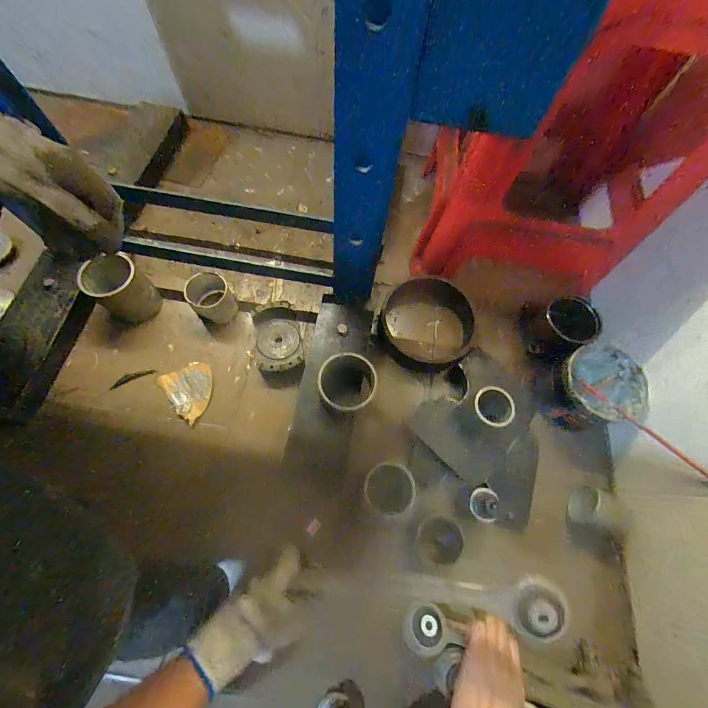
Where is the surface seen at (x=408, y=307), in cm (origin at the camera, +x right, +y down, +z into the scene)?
(10.9, -9.2, 63.0)

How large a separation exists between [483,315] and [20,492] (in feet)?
2.454

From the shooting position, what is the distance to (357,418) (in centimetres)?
55.1

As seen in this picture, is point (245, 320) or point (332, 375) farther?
point (245, 320)

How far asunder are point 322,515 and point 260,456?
140 mm

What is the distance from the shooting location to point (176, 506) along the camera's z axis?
1.548 ft

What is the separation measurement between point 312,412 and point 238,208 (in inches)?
16.13

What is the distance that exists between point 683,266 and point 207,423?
2.752ft

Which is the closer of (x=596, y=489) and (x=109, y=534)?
(x=109, y=534)

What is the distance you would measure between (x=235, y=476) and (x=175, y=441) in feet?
0.387

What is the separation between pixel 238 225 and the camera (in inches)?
27.54

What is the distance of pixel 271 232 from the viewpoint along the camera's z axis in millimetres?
694

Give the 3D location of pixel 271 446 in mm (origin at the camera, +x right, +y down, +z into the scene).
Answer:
(-140, 158, 539)

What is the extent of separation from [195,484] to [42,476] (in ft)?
0.617

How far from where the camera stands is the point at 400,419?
55.2 centimetres

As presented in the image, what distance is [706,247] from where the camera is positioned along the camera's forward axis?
492 millimetres

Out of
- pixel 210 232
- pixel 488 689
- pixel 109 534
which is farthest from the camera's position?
pixel 210 232

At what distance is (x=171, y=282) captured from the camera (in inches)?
26.14

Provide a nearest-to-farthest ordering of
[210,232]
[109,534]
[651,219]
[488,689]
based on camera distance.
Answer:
1. [488,689]
2. [109,534]
3. [651,219]
4. [210,232]

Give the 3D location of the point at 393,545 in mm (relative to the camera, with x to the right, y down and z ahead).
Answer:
(58, 281, 466)

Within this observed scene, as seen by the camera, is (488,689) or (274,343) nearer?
(488,689)

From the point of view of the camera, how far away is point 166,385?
1.831ft

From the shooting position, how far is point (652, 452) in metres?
0.480
